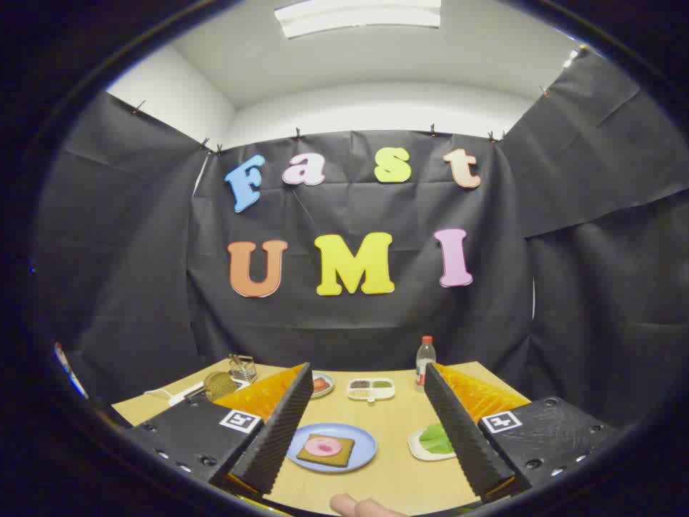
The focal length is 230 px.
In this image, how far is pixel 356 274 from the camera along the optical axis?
104.7cm

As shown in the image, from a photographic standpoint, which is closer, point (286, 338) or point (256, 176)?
point (286, 338)

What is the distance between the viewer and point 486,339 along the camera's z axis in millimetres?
906

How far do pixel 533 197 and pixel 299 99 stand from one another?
176.2 centimetres

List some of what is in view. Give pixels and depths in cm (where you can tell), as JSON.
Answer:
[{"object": "clear plastic bottle", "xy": [424, 358]}, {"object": "white divided dish", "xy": [371, 389], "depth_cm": 65.5}, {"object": "round blue plate", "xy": [360, 454]}, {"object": "pink round slice", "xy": [323, 447]}, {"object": "small plate", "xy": [323, 383], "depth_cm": 70.3}, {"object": "small white tray", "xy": [418, 449]}]

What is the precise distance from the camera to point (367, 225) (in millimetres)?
1075

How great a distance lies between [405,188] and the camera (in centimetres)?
108.5

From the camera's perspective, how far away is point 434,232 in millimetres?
1027

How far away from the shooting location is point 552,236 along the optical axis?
70.1cm

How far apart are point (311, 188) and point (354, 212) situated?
0.886 feet

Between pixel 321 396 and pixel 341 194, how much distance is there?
100.5cm

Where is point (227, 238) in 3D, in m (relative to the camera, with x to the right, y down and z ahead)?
(-0.627, -0.122, 1.118)

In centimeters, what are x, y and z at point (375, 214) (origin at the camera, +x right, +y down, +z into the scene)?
(14.5, -24.2, 107.9)

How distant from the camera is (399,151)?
1.114m

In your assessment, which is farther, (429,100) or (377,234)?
(429,100)

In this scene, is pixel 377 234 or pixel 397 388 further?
pixel 377 234

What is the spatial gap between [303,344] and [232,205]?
0.923 meters

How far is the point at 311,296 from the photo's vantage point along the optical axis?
1046 millimetres
